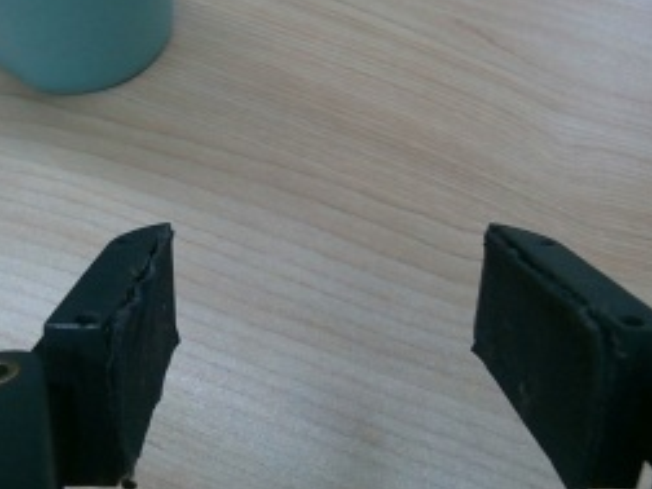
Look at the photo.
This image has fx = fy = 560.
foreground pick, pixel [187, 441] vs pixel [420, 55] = Pixel [187, 441]
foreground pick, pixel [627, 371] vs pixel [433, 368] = Pixel [627, 371]
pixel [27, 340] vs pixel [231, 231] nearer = Pixel [27, 340]
